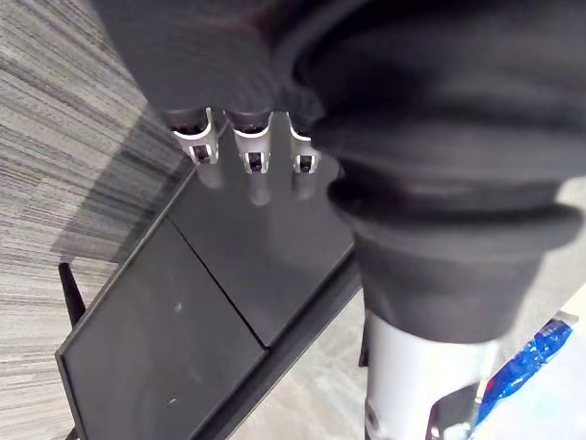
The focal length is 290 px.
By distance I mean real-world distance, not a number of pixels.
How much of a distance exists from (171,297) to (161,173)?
1.354ft

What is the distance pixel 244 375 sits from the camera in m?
0.38

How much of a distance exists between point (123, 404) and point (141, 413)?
1.85 inches

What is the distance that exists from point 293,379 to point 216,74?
0.35 m

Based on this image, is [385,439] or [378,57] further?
[385,439]

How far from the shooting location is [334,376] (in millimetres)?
324

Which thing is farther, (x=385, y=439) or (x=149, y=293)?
(x=149, y=293)

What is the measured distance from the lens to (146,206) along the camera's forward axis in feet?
2.63

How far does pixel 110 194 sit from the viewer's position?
719 millimetres

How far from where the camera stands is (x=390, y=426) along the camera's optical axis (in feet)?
0.27

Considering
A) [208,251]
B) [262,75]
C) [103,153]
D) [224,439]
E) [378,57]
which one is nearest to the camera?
[378,57]

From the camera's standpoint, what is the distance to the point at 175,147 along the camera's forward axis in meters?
0.75

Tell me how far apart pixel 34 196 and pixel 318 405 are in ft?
2.27

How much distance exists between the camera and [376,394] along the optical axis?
3.16 inches

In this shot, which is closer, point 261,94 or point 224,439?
point 261,94

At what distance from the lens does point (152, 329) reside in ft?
1.55

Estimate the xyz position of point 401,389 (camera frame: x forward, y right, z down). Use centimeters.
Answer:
(7.4, 2.8, 4.4)

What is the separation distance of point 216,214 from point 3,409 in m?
1.13

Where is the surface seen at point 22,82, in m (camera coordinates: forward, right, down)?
(0.499, -0.454, -0.231)

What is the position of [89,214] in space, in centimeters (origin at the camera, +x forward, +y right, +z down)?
(71.4, -49.6, -1.3)

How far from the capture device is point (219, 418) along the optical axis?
0.38 metres

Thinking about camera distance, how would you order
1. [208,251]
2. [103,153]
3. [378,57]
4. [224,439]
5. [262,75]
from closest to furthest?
[378,57]
[262,75]
[224,439]
[208,251]
[103,153]

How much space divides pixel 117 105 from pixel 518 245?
2.387 feet
